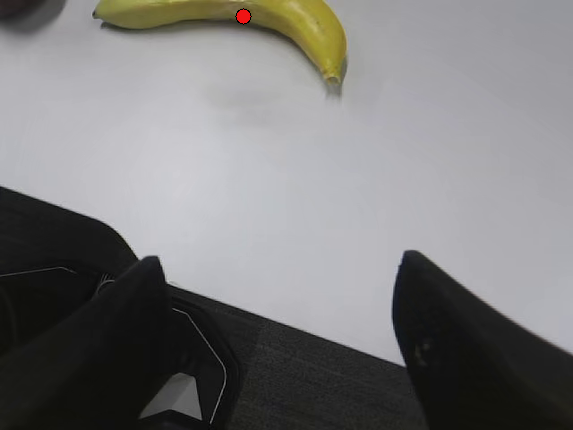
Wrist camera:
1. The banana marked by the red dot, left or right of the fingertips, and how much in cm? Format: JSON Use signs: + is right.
{"right_cm": -2.6}
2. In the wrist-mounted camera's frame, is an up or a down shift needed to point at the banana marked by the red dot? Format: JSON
{"value": "up"}
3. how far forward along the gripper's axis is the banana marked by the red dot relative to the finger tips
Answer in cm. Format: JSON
{"value_cm": 26.7}
